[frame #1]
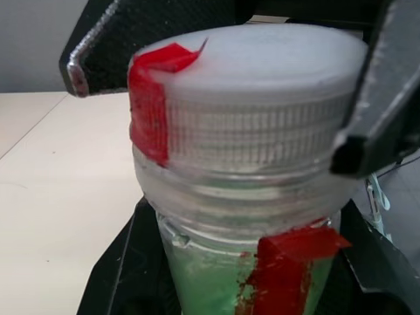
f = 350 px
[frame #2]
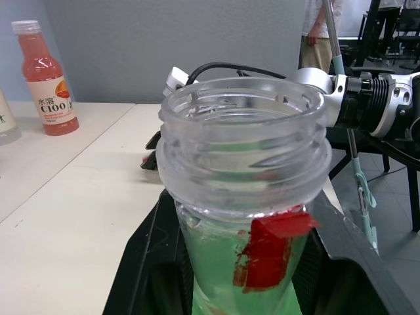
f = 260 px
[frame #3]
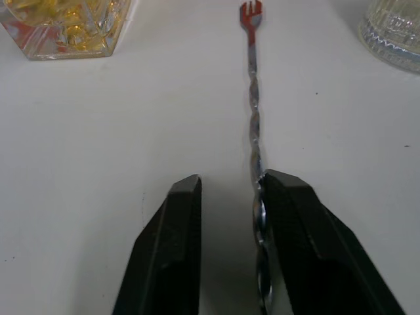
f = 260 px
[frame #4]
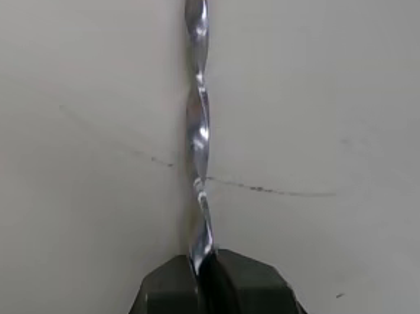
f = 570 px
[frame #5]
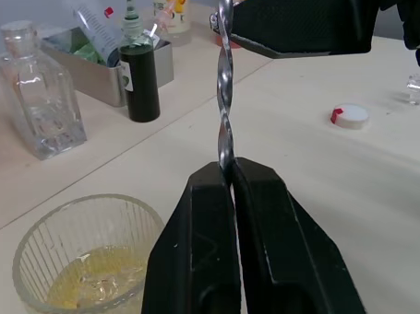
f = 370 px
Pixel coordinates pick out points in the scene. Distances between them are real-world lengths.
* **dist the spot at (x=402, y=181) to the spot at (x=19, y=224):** 334 mm.
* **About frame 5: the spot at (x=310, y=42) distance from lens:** 153 mm.
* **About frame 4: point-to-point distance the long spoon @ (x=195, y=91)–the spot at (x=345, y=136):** 27 mm.
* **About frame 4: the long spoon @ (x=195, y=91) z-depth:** 103 mm.
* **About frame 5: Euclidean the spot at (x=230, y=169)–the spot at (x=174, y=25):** 548 mm.
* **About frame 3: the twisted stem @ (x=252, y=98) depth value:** 125 mm.
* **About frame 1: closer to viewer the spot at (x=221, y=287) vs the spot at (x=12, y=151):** The spot at (x=221, y=287).
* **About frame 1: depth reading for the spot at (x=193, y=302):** 63 mm.
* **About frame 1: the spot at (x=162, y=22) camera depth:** 63 mm.
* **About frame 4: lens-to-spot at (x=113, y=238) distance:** 98 mm.
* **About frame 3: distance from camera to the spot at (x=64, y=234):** 96 mm.
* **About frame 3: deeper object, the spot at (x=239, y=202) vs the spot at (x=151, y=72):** The spot at (x=151, y=72).
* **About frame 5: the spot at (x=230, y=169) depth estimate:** 87 mm.
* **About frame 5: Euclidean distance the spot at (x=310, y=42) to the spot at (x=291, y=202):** 103 mm.
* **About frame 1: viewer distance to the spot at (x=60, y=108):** 553 mm.
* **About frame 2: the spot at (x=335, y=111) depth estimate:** 280 mm.
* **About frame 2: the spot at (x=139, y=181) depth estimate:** 361 mm.
